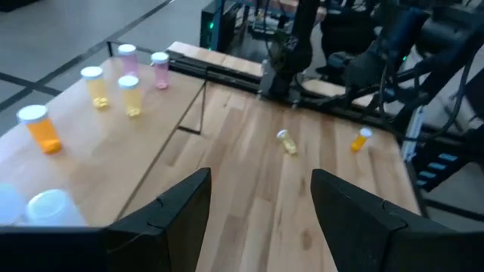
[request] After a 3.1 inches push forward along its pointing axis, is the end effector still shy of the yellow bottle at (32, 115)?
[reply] yes
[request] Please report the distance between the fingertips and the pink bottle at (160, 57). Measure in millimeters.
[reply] About 367 millimeters.
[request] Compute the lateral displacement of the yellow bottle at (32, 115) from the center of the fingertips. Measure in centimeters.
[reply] That's 25.0 centimeters left.
